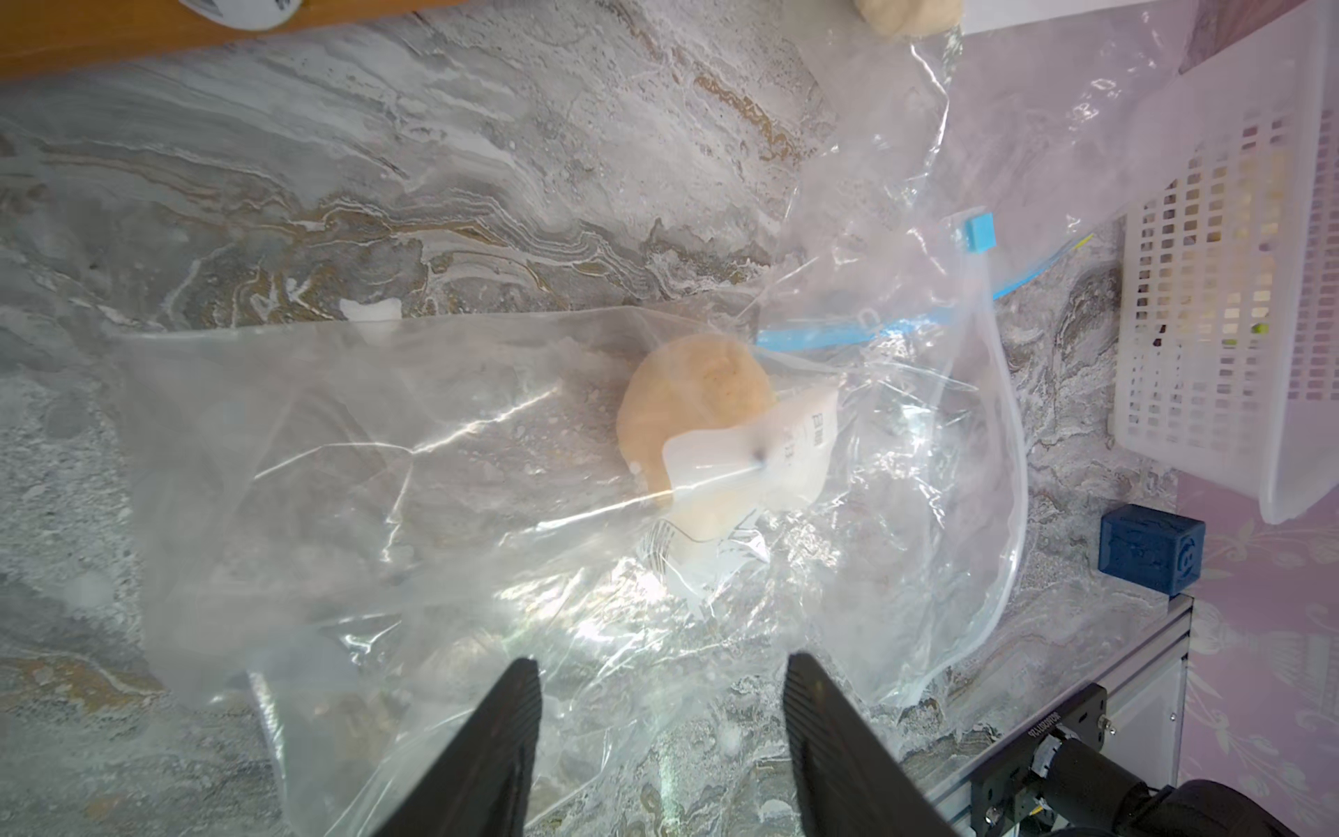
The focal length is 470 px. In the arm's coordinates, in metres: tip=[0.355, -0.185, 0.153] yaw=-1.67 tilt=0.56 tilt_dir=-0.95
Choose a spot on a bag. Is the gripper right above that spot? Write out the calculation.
Bag: at (362, 471)
Where the gripper would land: (537, 492)
Gap right in the picture ≈ -0.070 m
Gap up in the picture ≈ 0.016 m
Picture right, in the arm's axes = (cos(yaw), sin(yaw)) = (cos(-1.67), sin(-1.67)) = (-0.099, -0.995)
Picture up, in the arm's axes = (-sin(yaw), cos(yaw)) = (0.995, -0.099)
Move = gap right × picture right + gap up × picture up = -0.070 × (-0.099, -0.995) + 0.016 × (0.995, -0.099) = (0.023, 0.068) m
Target = tip + move = (0.355, -0.185) + (0.023, 0.068) = (0.378, -0.117) m
Length of the move = √(0.023² + 0.068²) = 0.072 m
Lined up (within 0.02 m)? 0.072 ≥ 0.02, so no
